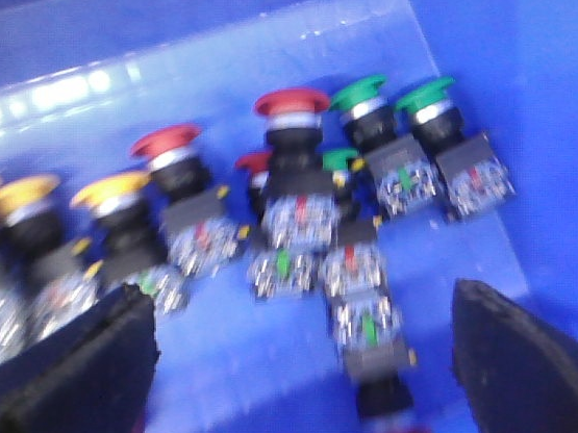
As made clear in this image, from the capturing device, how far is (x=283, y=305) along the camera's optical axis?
286mm

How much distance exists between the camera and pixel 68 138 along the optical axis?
0.932 ft

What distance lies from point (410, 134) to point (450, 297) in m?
0.10

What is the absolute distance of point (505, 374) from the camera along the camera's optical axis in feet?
0.31

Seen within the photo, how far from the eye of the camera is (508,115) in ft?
0.87

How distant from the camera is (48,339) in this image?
0.09 m

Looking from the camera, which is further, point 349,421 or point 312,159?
point 349,421

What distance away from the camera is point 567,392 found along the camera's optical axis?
75 millimetres

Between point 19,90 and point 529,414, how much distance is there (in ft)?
0.96

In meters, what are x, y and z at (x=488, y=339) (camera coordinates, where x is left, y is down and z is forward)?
(-0.039, 0.024, 0.099)

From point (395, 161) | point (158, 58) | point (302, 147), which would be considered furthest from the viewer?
point (158, 58)

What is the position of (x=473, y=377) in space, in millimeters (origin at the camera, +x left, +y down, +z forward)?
(-38, 33, 107)

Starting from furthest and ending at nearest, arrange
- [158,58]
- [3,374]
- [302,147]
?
1. [158,58]
2. [302,147]
3. [3,374]

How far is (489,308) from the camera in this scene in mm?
99

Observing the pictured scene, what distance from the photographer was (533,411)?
0.278 feet

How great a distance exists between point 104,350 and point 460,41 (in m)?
0.26

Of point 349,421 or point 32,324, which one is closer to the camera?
point 32,324

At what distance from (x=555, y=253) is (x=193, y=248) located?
7.46 inches

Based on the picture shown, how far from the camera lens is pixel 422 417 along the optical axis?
28.5cm

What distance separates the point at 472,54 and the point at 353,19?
7.9cm

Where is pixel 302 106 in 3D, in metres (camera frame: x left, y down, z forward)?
(-0.006, -0.053, 0.243)

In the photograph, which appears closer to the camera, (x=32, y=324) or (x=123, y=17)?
(x=32, y=324)

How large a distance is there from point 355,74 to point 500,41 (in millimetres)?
85
